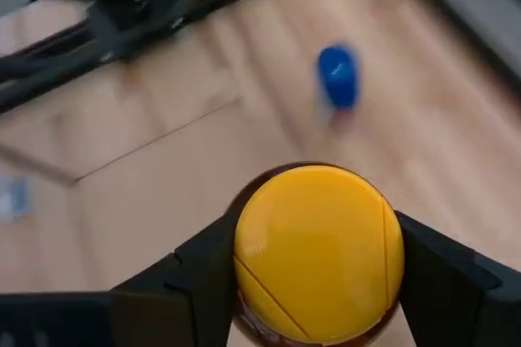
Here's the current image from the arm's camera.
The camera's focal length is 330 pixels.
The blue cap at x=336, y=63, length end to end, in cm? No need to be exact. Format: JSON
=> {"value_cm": 6}
